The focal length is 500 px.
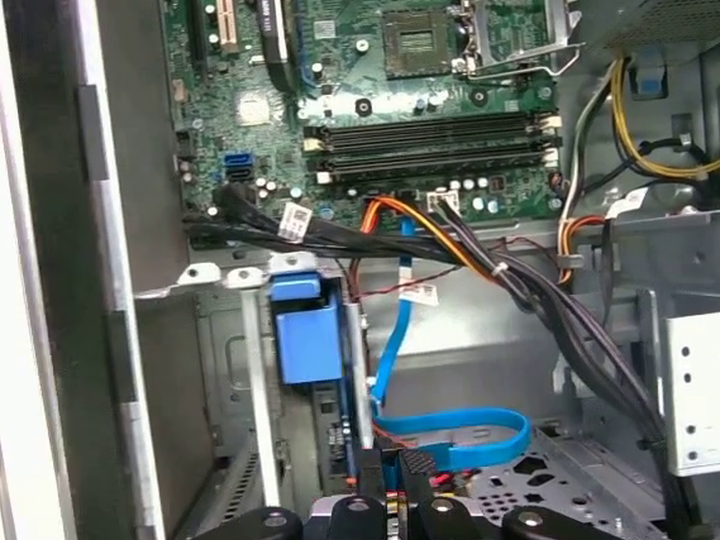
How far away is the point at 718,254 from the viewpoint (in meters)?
0.203

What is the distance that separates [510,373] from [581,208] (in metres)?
0.122

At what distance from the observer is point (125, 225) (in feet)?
0.570

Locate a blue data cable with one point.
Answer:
(461, 419)

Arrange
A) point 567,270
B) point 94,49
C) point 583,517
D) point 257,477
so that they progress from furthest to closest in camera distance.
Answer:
point 567,270 → point 257,477 → point 583,517 → point 94,49

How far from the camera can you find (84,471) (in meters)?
0.165

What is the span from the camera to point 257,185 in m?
0.315

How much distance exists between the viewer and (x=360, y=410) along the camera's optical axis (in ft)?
0.644

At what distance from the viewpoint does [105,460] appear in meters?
0.165

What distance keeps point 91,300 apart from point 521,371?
279 mm

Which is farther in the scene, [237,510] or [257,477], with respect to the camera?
[257,477]

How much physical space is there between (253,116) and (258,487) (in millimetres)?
221

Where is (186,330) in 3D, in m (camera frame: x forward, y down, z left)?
(0.305, 0.037, 0.106)

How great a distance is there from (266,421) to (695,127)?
0.343 meters

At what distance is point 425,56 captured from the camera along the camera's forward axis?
12.72 inches

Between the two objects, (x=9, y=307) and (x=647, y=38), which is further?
(x=9, y=307)

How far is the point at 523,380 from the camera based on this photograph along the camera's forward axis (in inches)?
13.69

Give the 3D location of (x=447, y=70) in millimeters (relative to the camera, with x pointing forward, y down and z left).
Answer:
(323, -128, -56)
